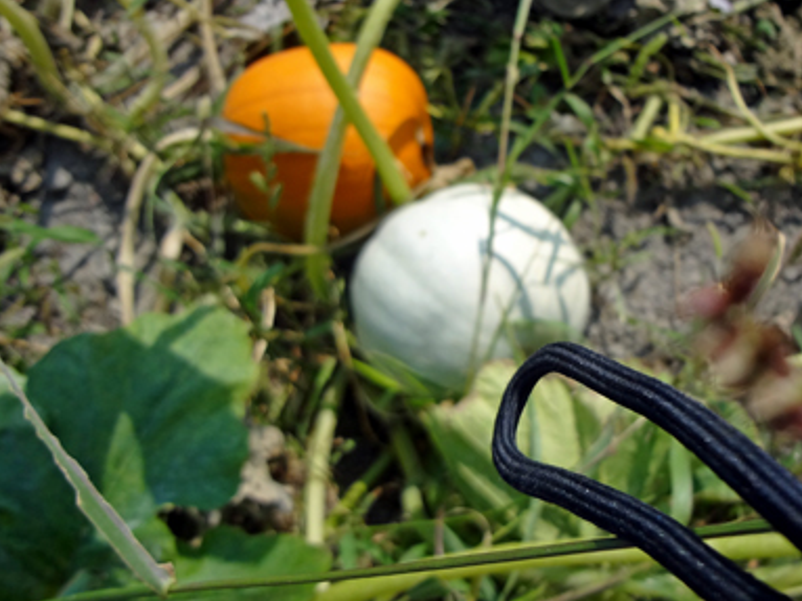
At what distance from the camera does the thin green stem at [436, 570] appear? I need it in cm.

Close to 55.3 centimetres.

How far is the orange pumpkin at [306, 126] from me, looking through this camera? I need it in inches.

Estimated at 34.4 inches.

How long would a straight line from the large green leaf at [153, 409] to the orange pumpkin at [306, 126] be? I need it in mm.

Looks like 290 millimetres.

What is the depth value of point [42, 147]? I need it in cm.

98.3 centimetres.

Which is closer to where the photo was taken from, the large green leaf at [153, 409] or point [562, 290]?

The closer one is the large green leaf at [153, 409].

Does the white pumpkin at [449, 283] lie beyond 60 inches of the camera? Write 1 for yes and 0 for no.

0

